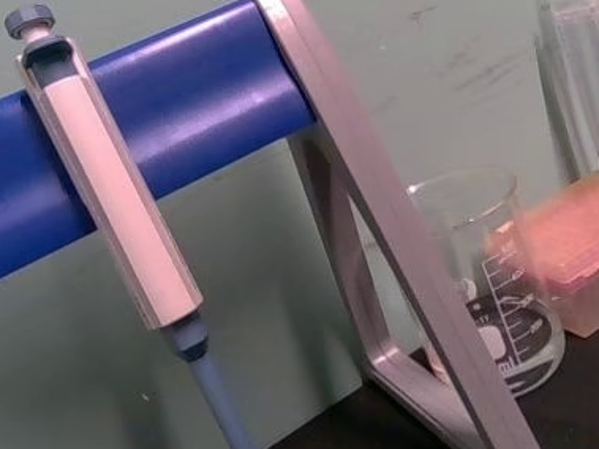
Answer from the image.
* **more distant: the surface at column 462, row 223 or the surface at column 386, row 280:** the surface at column 386, row 280
